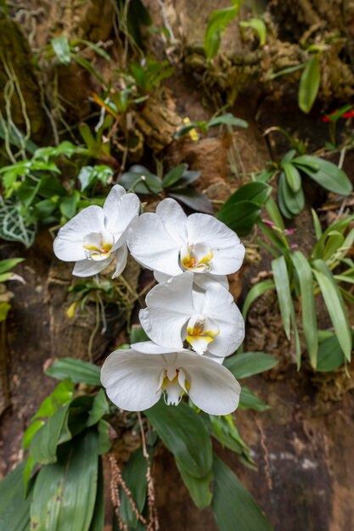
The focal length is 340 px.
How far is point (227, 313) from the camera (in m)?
0.238
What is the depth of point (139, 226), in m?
0.254
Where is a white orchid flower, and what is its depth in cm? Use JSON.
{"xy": [167, 378], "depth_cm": 25.0}
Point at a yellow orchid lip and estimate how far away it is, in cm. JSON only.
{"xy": [201, 332], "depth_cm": 24.1}
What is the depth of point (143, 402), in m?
0.249
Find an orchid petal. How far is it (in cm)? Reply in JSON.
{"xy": [223, 321], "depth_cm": 23.9}
